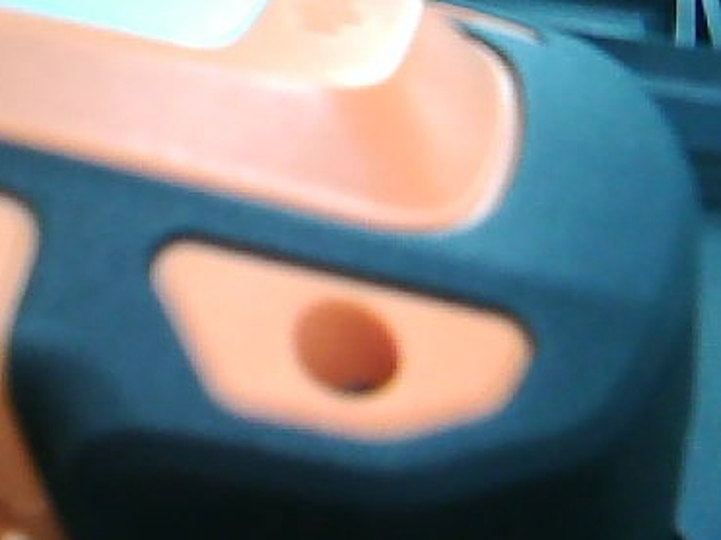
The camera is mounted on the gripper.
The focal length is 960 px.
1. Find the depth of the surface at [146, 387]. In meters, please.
about 0.051 meters
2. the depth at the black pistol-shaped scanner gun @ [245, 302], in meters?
about 0.054 meters
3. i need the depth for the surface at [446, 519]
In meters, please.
about 0.052 meters
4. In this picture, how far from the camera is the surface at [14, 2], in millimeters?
about 62 millimeters
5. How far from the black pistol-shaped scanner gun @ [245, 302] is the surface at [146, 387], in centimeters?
about 0.7 centimeters
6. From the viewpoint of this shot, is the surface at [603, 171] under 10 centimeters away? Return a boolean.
true
